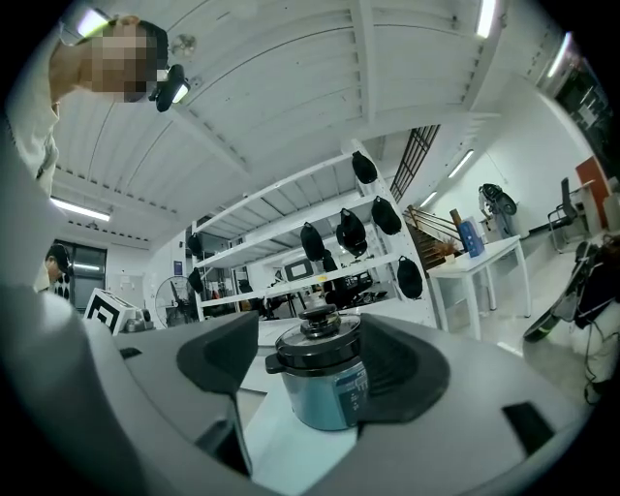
- Would you say the spot at column 288, row 164 is behind the spot at column 333, row 327, depth-wise, from the camera's view? Answer yes or no.
- Yes.
- I'd like the distance from the camera to the spot at column 273, row 209. Answer in m.
- 1.6 meters.
- Give me the range from the camera to the spot at column 235, row 163. Answer in m.
- 1.8 meters.
- Estimate the camera's range to the spot at column 421, row 317. Answer in m.
- 0.7 meters.
